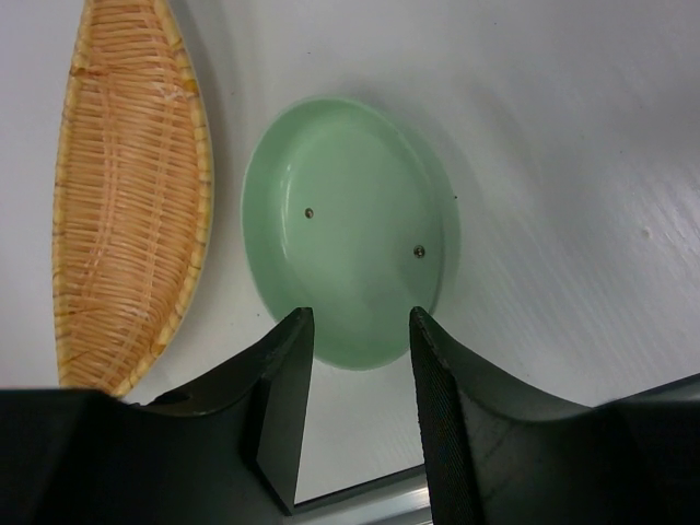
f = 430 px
Q: What left-right shift would put the TCP in line with the orange leaf-shaped woven tray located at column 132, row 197?
A: I need to move sideways to line up with the orange leaf-shaped woven tray, and the move is 13.0cm left.
Q: Distance the end effector must still advance to draw even with the orange leaf-shaped woven tray?
A: In the gripper's forward direction, the gap from the tips to the orange leaf-shaped woven tray measures 10.4cm.
